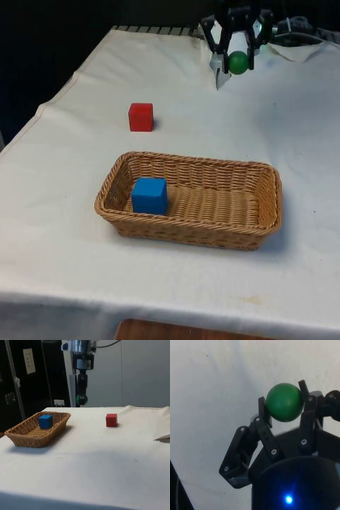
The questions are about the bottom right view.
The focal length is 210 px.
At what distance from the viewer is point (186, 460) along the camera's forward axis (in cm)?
58.2

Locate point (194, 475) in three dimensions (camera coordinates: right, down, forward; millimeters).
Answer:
(-171, 142, 613)

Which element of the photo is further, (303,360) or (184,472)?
(184,472)

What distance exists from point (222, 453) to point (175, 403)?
16.8 centimetres

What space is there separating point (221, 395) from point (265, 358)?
12.3 cm

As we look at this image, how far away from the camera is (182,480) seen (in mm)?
629

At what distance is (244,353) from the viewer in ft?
1.33

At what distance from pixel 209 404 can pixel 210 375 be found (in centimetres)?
6.9

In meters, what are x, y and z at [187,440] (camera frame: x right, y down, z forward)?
(-0.168, 0.039, 0.542)

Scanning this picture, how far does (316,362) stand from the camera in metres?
0.40

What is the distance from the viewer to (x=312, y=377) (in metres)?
0.42

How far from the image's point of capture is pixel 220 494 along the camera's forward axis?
651mm

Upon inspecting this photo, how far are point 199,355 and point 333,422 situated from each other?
311 mm

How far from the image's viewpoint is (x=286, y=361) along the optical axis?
16.04 inches

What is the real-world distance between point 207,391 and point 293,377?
0.18m

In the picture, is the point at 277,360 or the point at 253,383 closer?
the point at 277,360

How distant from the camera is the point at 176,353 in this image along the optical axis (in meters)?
0.42

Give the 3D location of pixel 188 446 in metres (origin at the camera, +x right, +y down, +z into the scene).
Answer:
(-0.169, 0.056, 0.554)

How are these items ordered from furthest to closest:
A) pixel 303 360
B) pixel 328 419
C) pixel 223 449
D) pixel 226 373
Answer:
pixel 223 449, pixel 328 419, pixel 226 373, pixel 303 360

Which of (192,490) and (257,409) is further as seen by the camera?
(192,490)

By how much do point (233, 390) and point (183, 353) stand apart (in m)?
0.12

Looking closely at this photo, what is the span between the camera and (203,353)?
1.361 ft

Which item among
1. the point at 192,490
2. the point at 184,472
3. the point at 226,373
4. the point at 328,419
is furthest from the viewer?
the point at 192,490
